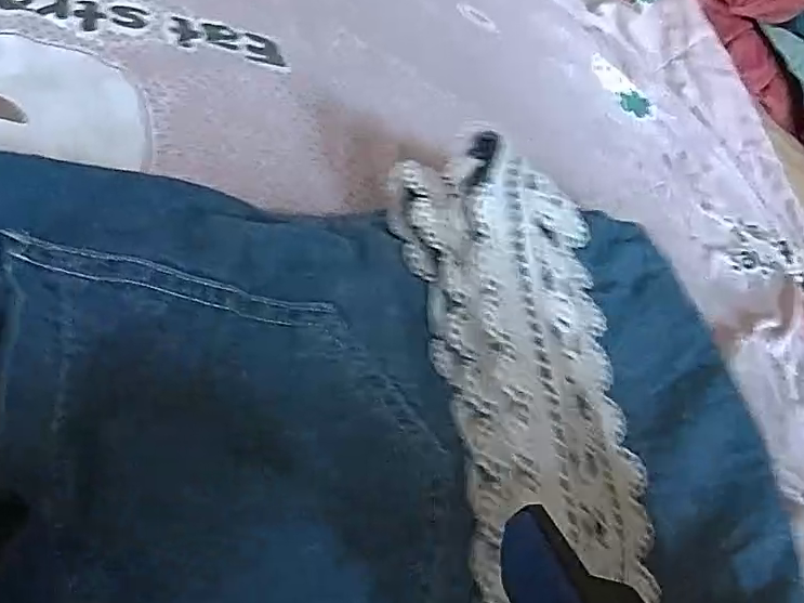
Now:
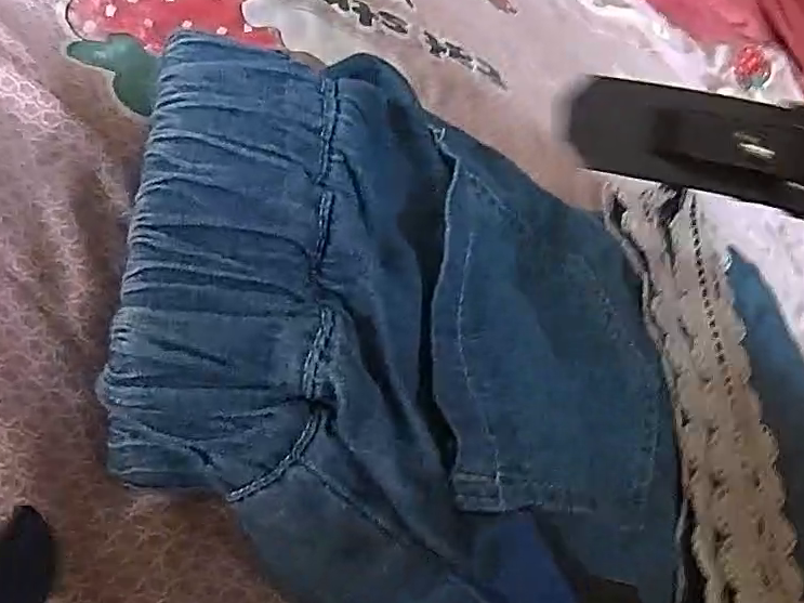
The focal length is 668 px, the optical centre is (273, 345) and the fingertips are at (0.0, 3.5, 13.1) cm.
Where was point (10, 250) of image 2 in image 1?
out of view
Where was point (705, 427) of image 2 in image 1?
[517, 479]
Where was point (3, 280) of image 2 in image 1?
out of view
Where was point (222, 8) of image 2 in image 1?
out of view
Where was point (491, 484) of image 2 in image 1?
out of view
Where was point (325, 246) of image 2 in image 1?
out of view
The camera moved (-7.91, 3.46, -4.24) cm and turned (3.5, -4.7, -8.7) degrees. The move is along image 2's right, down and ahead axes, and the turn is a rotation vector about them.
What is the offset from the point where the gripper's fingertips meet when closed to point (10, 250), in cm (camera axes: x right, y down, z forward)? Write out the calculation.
Match in image 1: out of view, so can't triangulate
Depth: about 14.0 cm
Right of the camera: about -5.9 cm
Down from the camera: about -2.1 cm
From the fingertips = (right, down, depth) - fingertips = (-5.9, -2.1, 14.0) - (0.0, 3.5, 13.1) = (-5.9, -5.6, 0.9) cm
Is that point where the fingertips would close? no
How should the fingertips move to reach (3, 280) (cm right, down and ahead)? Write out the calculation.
Match in image 1: out of view, so can't triangulate
Depth: about 13.6 cm
Right of the camera: about -5.8 cm
Down from the camera: about -1.4 cm
From the fingertips = (right, down, depth) - fingertips = (-5.8, -1.4, 13.6) - (0.0, 3.5, 13.1) = (-5.8, -4.9, 0.5) cm
Is that point where the fingertips would close? no
